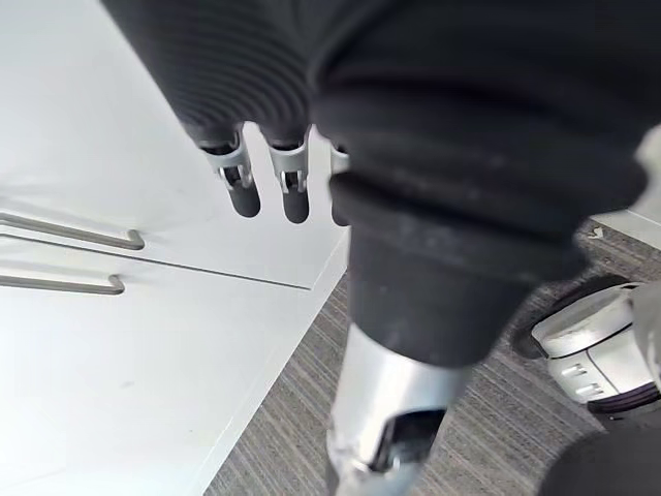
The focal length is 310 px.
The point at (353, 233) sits 2.4 in from the camera.
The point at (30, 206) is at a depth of 9.6 in.
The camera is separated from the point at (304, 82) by 3.0 in.
